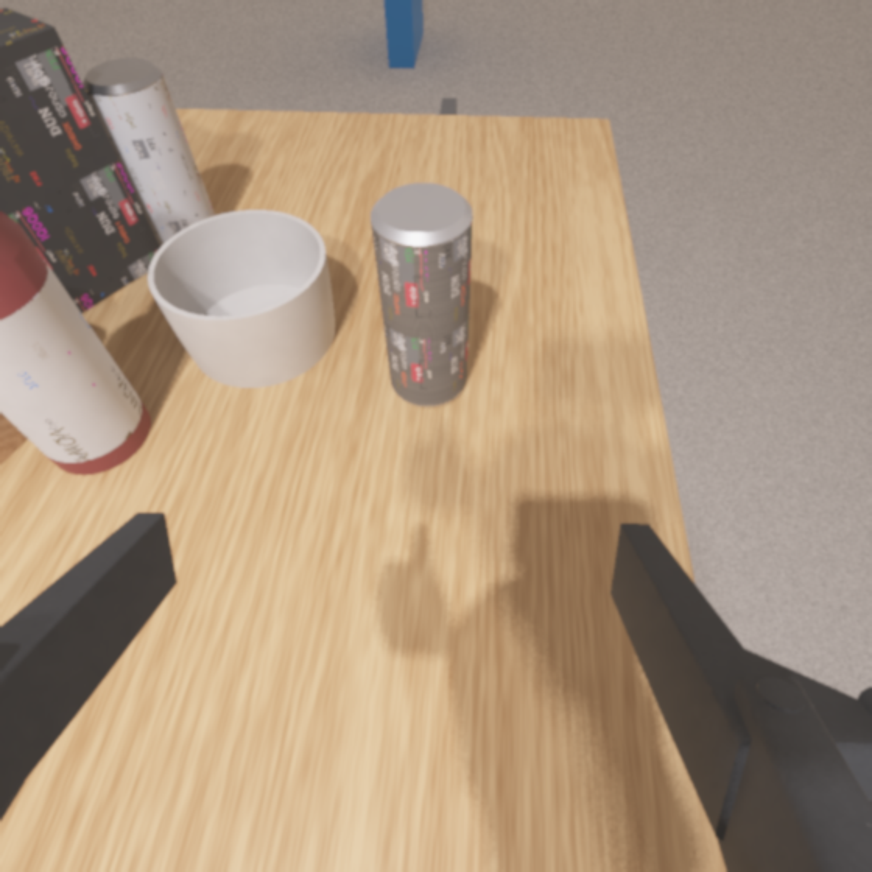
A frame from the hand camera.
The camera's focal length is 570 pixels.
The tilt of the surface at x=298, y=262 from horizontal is 86°.
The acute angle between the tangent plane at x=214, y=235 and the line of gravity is 2°.
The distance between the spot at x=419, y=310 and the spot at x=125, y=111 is 26.7 cm.
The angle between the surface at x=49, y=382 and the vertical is 0°.
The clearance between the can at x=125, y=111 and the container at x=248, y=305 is 6.5 cm.
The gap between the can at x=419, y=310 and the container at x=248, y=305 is 5.0 cm.
